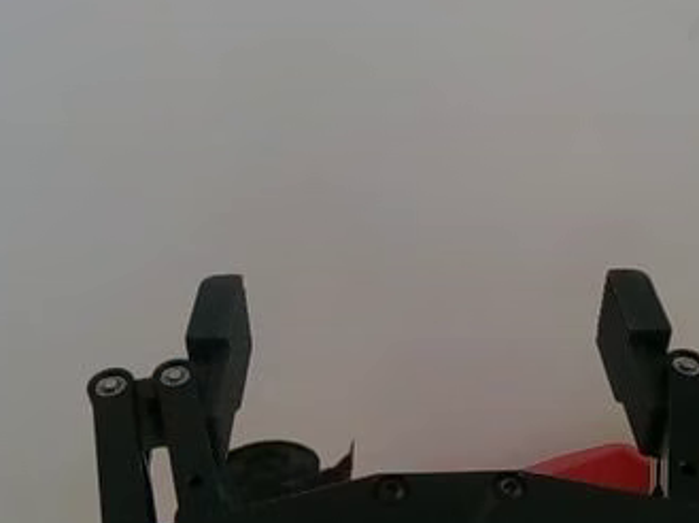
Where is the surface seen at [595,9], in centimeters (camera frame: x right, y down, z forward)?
(17.6, -18.0, 57.8)

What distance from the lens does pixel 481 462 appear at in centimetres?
60.3

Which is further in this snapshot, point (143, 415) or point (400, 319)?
point (400, 319)

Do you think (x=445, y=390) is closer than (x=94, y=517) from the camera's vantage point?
No

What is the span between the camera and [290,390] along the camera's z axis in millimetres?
529

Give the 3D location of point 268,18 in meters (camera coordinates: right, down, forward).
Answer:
(-0.045, -0.139, 0.477)

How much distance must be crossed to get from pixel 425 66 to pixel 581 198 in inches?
6.42

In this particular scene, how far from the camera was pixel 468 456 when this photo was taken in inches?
23.49

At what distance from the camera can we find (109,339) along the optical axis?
0.476 meters

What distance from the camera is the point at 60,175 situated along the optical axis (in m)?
0.448

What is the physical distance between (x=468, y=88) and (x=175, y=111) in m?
0.193

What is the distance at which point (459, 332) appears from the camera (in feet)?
1.892

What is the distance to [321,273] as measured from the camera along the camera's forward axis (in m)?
0.523

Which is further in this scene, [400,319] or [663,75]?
[663,75]

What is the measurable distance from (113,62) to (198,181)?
78 mm

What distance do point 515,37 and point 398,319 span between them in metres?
0.205

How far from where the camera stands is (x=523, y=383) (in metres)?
0.609

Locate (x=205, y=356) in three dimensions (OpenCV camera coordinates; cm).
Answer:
(-2.7, 1.8, 16.2)

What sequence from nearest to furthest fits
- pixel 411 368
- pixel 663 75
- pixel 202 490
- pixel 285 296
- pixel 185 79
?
pixel 202 490, pixel 185 79, pixel 285 296, pixel 411 368, pixel 663 75

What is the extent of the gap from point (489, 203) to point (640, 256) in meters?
0.154

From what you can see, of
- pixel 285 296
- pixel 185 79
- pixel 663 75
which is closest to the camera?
pixel 185 79

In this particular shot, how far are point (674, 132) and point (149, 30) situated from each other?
1.327 ft

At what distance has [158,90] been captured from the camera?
45.9cm
